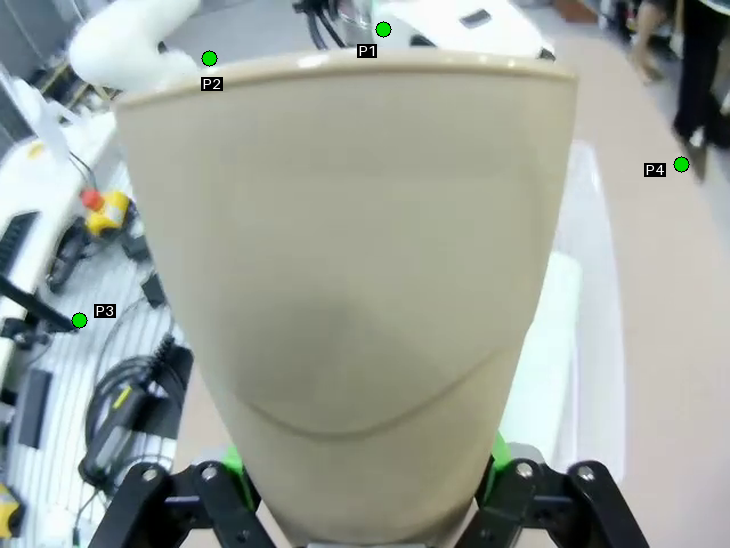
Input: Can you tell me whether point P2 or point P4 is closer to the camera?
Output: Point P4.
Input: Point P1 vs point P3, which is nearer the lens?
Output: Point P1.
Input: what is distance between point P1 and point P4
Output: 46.4 cm.
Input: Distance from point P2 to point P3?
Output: 260.3 cm.
